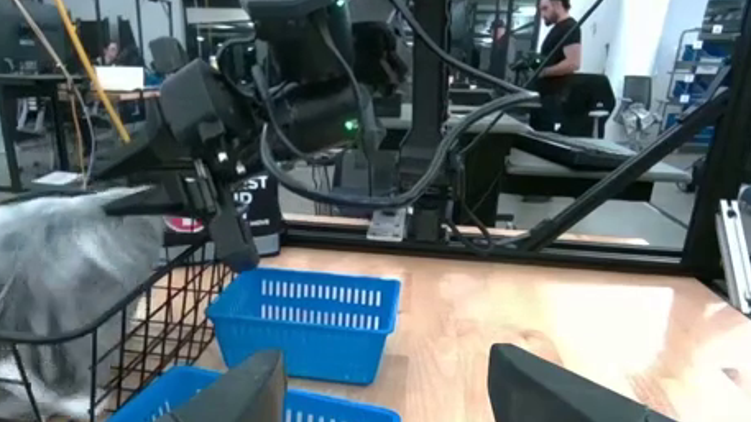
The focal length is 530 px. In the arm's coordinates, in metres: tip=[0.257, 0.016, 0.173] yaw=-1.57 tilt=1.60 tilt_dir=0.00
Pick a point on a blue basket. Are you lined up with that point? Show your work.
Blue basket: at (342, 311)
Spot straight below the gripper: below the picture
Gap right in the picture ≈ -0.003 m
Gap up in the picture ≈ 0.369 m
Picture right, in the arm's axes = (cos(yaw), sin(yaw)) = (cos(-1.57), sin(-1.57)) = (0.001, -1.000)
Picture up, in the arm's axes = (-sin(yaw), cos(yaw)) = (1.000, 0.001)
Move = gap right × picture right + gap up × picture up = -0.003 × (0.001, -1.000) + 0.369 × (1.000, 0.001) = (0.369, 0.003) m
New position = tip + move = (0.257, 0.016) + (0.369, 0.003) = (0.626, 0.019) m
Length of the move = √(0.369² + 0.003²) = 0.369 m
Lined up (within 0.02 m)? 0.369 ≥ 0.02, so no
